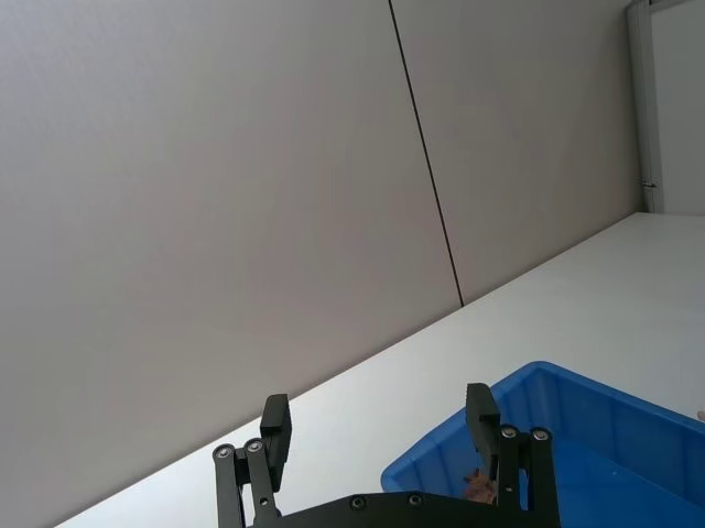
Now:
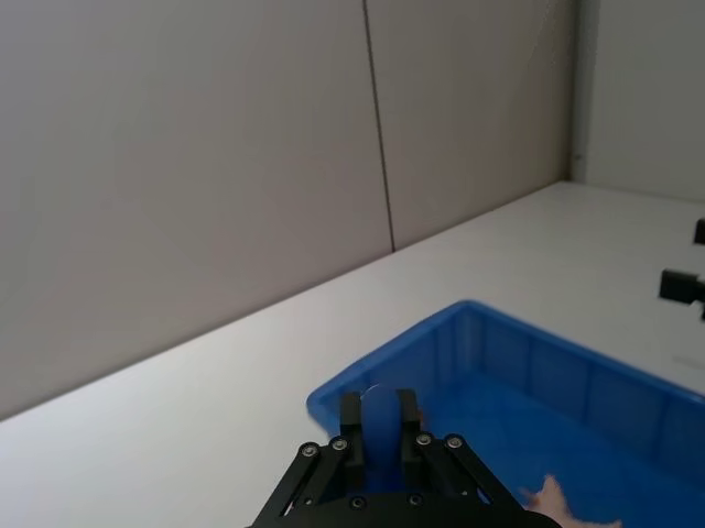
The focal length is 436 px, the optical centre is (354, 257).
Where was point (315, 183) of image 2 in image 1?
[377, 248]
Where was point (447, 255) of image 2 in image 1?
[518, 306]
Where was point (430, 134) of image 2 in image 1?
[486, 187]
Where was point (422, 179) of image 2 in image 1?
[483, 231]
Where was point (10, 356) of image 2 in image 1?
[118, 434]
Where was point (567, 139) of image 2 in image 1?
[637, 169]
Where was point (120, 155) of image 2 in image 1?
[200, 246]
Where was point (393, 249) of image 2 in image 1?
[462, 302]
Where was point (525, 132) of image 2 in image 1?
[588, 169]
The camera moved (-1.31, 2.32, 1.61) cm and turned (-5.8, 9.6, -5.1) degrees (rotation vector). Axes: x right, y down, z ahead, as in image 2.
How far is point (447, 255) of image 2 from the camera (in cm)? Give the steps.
Match in image 1: (518, 306)
Lens distortion: small
With the camera's turn undone = (518, 306) rotated by (5.8, -9.6, 5.1) degrees = (435, 271)
Disparity in y = 271 - 255 = 16 px
Pixels from centre = 271 - 257 = 14 px
Depth = (focal length * move down - pixels from centre * move ahead) / disparity = (436 * 2.32 - 14 * 1.61) / 16 = (1011.52 - 22.54) / 16 = 988.98 / 16 = 61.8 cm
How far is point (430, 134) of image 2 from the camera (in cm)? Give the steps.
Match in image 1: (486, 187)
Lens distortion: small
With the camera's turn undone = (486, 187) rotated by (5.8, -9.6, 5.1) degrees = (419, 153)
Disparity in y = 153 - 134 = 19 px
Pixels from centre = 153 - 257 = -104 px
Depth = (focal length * move down - pixels from centre * move ahead) / disparity = (436 * 2.32 - (-104) * 1.61) / 19 = (1011.52 - (-167.44)) / 19 = 1178.96 / 19 = 62.1 cm
